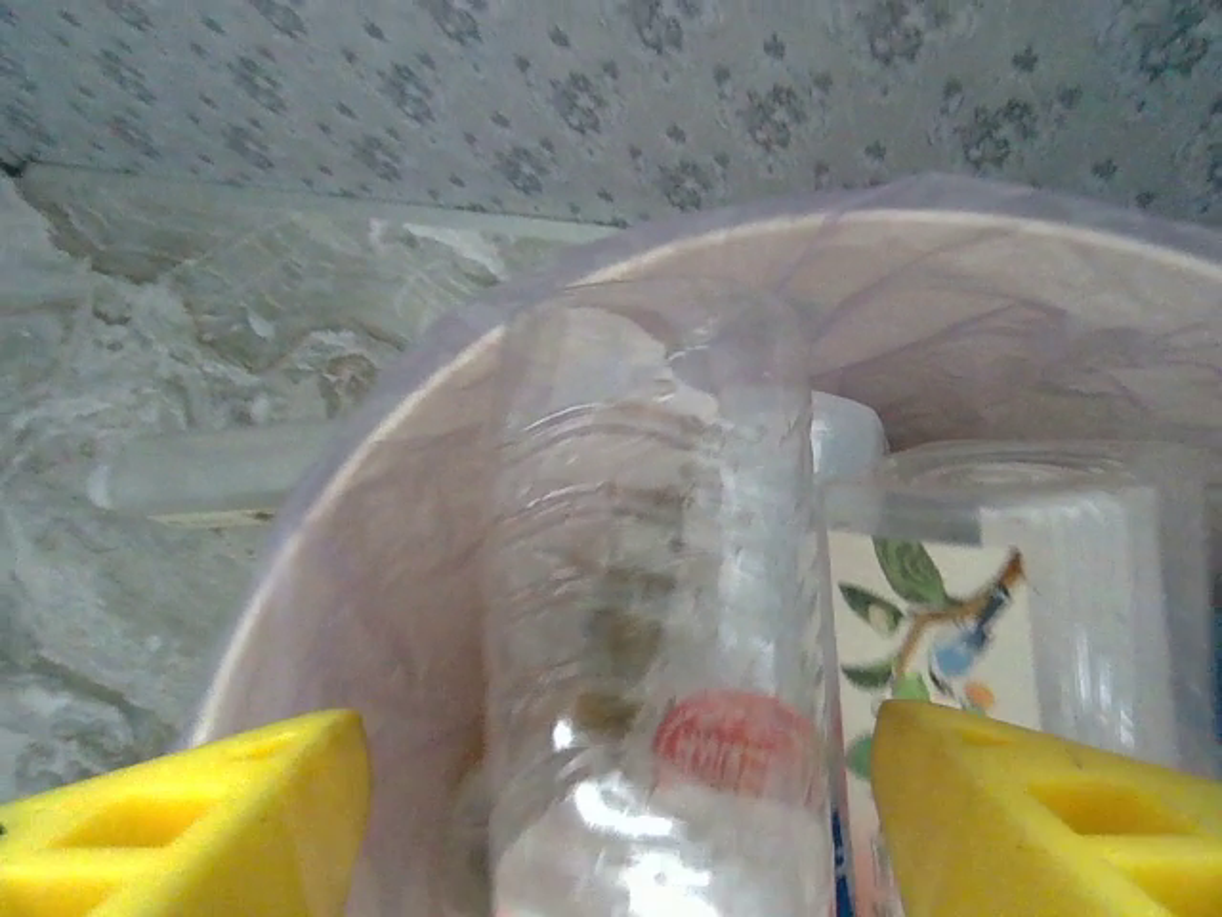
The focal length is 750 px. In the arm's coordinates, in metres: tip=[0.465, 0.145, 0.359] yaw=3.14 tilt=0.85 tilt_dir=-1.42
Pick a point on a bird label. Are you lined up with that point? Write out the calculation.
Bird label: at (955, 612)
Going straight down, the gripper lands at: (732, 764)
Gap right in the image ≈ 0.052 m
Gap up in the image ≈ 0.020 m
Image right, in the arm's axes = (cos(yaw), sin(yaw)) = (cos(3.14), sin(3.14)) = (-1.000, 0.002)
Image up, in the arm's axes = (-sin(yaw), cos(yaw)) = (-0.002, -1.000)
Move = gap right × image right + gap up × image up = 0.052 × (-1.000, 0.002) + 0.020 × (-0.002, -1.000) = (-0.052, -0.020) m
Target = tip + move = (0.465, 0.145) + (-0.052, -0.020) = (0.413, 0.125) m
Distance to move = √((-0.052)² + (-0.020)²) = 0.056 m
Lined up (within 0.02 m)? 0.056 ≥ 0.02, so no
